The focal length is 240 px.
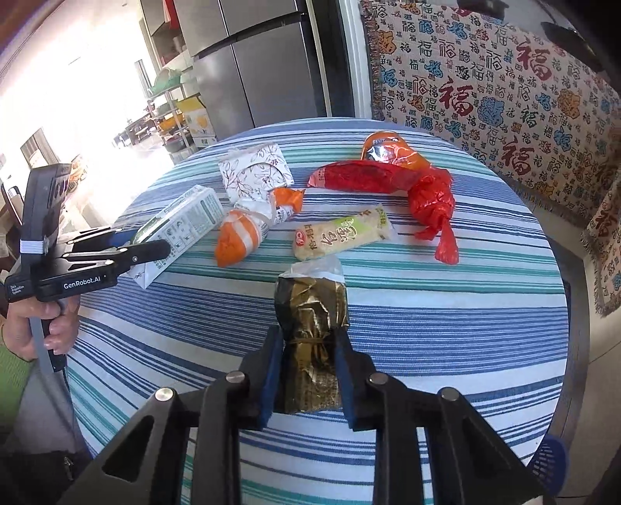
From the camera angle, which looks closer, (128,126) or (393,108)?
(393,108)

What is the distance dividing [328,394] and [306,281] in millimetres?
59

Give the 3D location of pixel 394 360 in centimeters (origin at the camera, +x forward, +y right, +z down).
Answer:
(14.6, 6.0, 6.3)

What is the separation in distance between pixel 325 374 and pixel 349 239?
12.1 cm

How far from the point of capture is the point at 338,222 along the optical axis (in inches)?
7.85

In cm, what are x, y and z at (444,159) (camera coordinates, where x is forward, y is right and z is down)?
(29.3, 21.0, -16.5)

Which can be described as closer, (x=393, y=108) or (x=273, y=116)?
(x=393, y=108)

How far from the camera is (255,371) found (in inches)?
3.24

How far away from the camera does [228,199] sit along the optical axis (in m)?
0.29

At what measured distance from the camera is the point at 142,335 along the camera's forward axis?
0.611 feet

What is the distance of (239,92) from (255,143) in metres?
0.88

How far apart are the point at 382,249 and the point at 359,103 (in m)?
0.75

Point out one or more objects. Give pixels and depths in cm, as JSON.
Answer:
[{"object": "pale snack wrapper", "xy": [341, 237], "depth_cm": 19.7}, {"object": "crumpled dark gold foil wrapper", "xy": [310, 334], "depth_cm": 11.6}]

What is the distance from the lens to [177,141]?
1654 mm

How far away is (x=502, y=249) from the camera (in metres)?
0.18

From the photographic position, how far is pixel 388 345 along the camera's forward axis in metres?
0.15

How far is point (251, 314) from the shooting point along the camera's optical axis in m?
0.18
